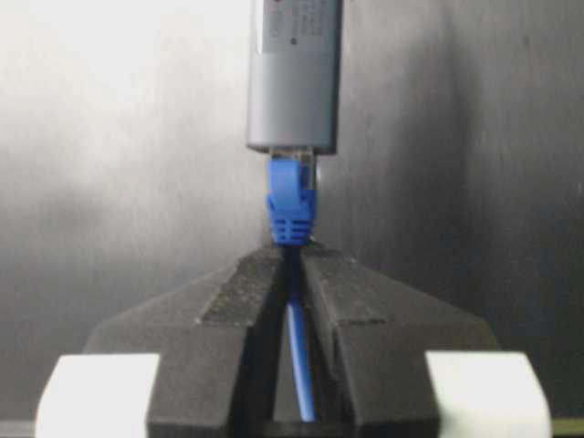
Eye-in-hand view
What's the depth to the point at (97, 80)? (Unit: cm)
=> About 25.0 cm.
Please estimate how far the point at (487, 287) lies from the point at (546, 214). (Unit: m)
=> About 0.034 m.
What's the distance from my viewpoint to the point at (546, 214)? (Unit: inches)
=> About 8.2 in.
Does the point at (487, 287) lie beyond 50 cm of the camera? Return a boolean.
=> False
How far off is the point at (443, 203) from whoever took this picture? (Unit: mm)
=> About 214 mm.
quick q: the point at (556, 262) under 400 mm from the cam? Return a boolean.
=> True
